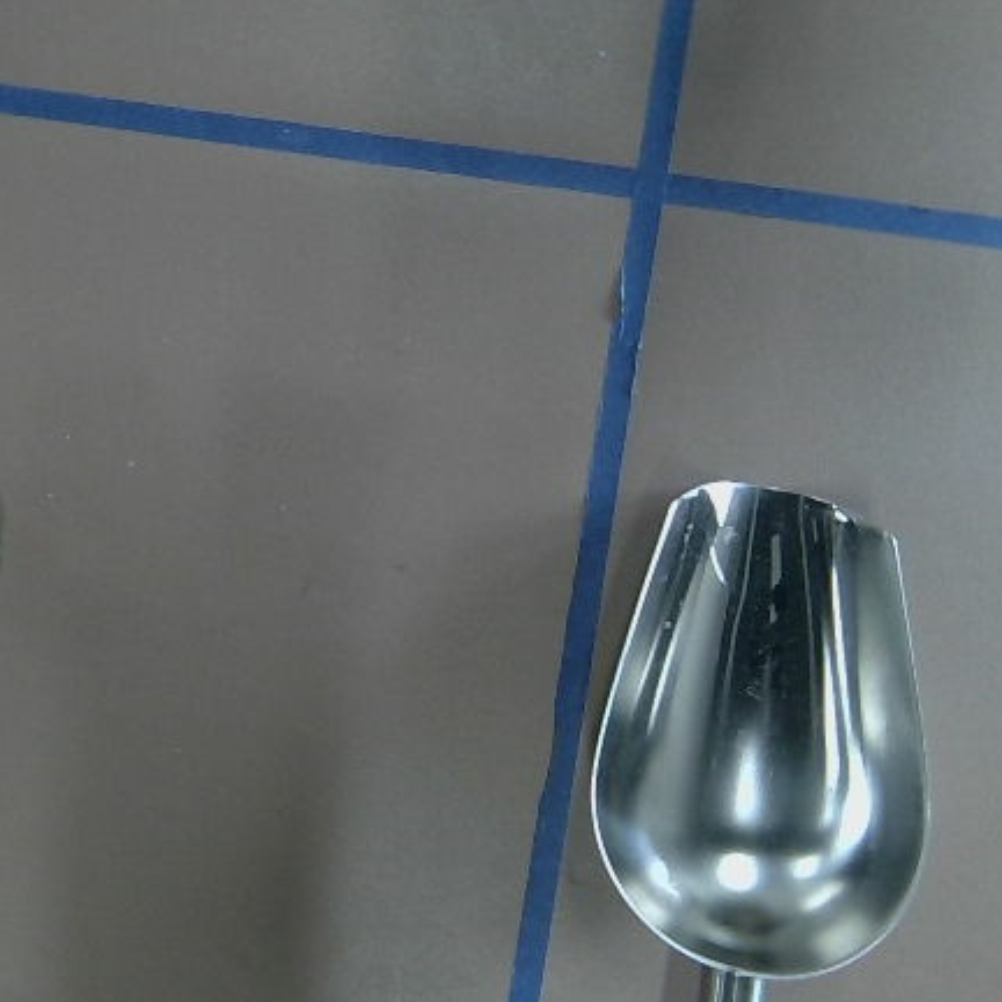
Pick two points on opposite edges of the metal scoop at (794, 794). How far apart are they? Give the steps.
Actual size ≈ 9.6 cm
Edges: (594, 794), (924, 794)
Size in pixels = 924 - 594 = 330 px
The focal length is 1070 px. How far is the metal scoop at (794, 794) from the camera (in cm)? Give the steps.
Distance from the camera = focal length × actual size / size in pixels = 1070 × 9.6 / 330 = 31.1 cm
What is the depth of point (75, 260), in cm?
36.3
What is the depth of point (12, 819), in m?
0.361
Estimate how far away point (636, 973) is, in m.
0.350
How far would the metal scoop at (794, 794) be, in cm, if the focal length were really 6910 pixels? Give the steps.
Distance from the camera = focal length × actual size / size in pixels = 6910 × 9.6 / 330 = 201.0 cm
